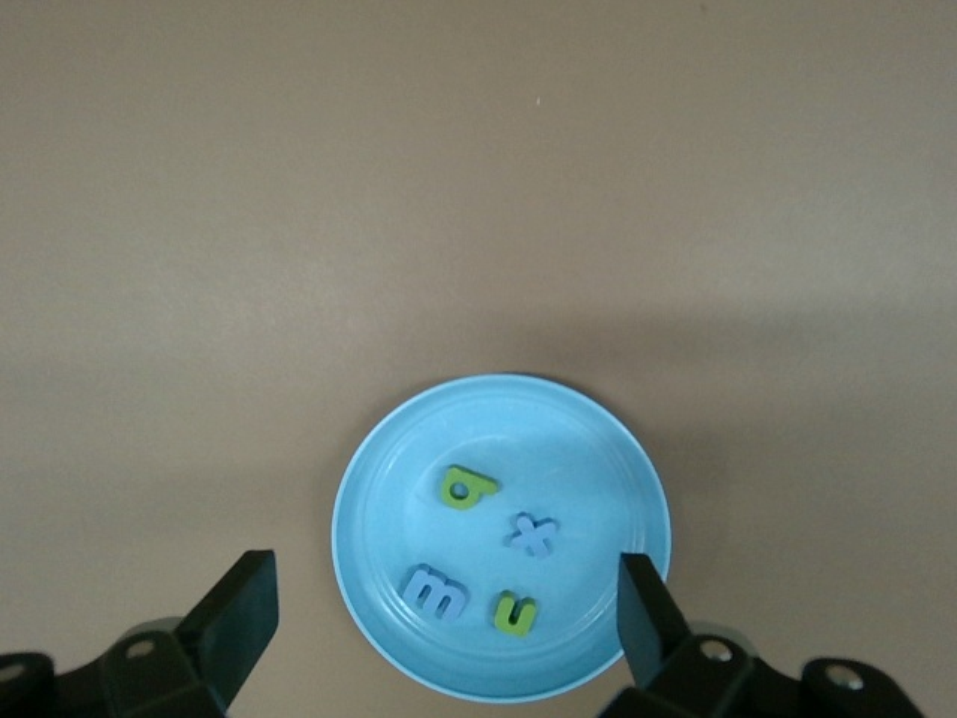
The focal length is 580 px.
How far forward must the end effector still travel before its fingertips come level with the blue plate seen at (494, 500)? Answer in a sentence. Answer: Looking down the gripper's axis, the fingertips are behind the blue plate seen at (494, 500) by 194 millimeters.
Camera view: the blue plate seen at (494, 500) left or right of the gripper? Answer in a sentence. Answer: From the hand's current position, the blue plate seen at (494, 500) is to the right.
